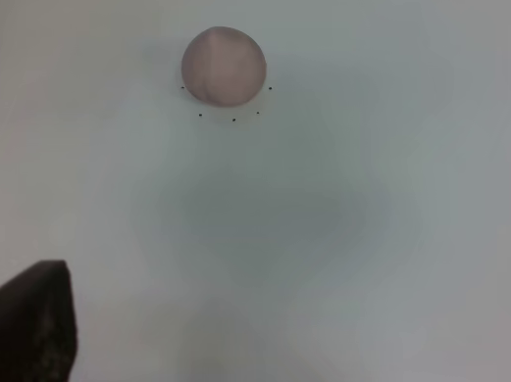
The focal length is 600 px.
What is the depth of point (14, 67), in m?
0.50
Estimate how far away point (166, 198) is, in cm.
41.7
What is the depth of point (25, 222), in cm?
40.4
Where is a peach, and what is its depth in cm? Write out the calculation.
Pixel: (224, 65)
Edge pixels: (181, 67), (266, 67)
Size in pixels = 266 - 181 = 85 px
Real size ≈ 6.6 cm
Distance = focal length × real size / size in pixels = 600 × 6.6 / 85 = 46.6 cm
